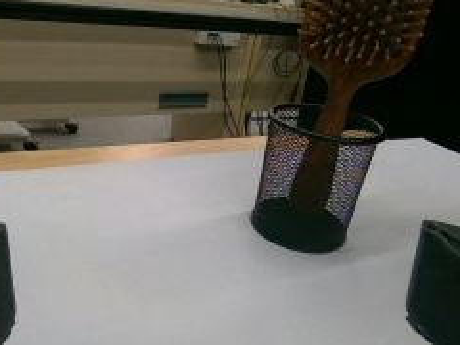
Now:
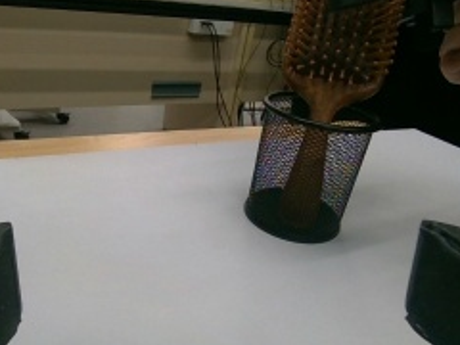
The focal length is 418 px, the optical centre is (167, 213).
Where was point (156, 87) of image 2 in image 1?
[163, 97]
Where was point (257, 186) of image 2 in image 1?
[263, 196]
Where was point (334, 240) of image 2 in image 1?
[340, 250]
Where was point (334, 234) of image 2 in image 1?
[340, 244]
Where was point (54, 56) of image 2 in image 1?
[63, 68]
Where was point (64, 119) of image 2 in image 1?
[72, 130]
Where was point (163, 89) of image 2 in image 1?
[171, 98]
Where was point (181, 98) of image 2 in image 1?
[188, 108]
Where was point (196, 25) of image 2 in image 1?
[203, 37]
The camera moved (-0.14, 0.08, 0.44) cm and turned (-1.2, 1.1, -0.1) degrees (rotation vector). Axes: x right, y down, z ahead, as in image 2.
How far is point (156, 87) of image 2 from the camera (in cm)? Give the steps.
Same point in image 1: (163, 97)
Lens distortion: small
Without the rotation = (163, 97) rotated by (1.2, -1.1, 0.1) degrees = (155, 87)
Disparity in x = 155 − 156 = -1 px, too small to triangulate
Estimated depth ≈ 154.6 cm
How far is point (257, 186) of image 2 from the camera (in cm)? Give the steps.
Same point in image 1: (263, 196)
Lens distortion: small
Without the rotation = (263, 196) rotated by (1.2, -1.1, 0.1) degrees = (255, 187)
Disparity in x = 255 − 257 = -2 px, too small to triangulate
Estimated depth ≈ 34.1 cm
